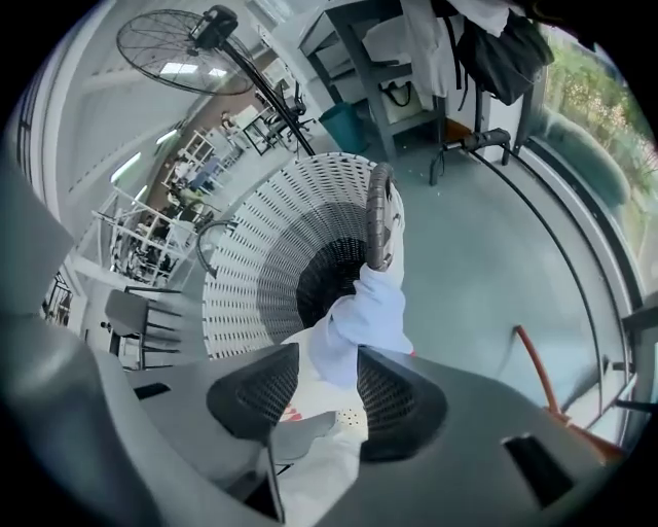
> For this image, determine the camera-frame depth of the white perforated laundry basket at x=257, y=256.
39.9 centimeters.
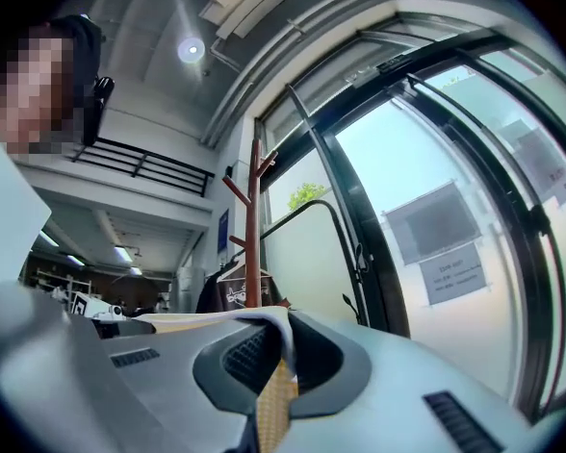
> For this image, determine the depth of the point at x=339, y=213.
97.2 centimeters.
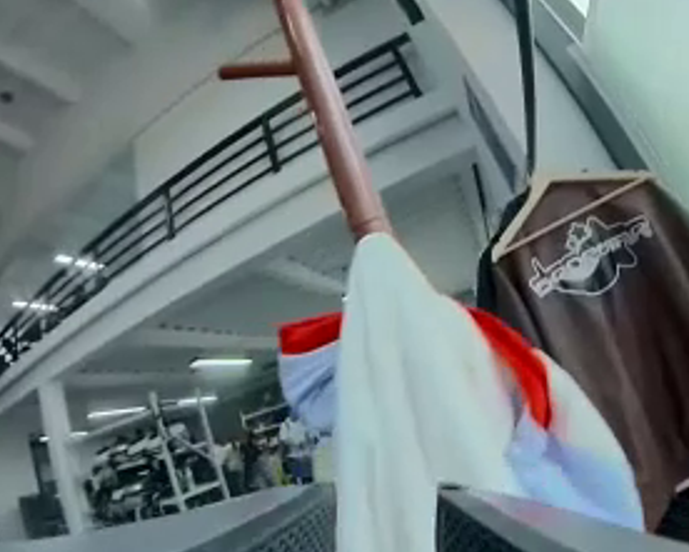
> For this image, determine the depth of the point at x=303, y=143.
310.7 centimeters.
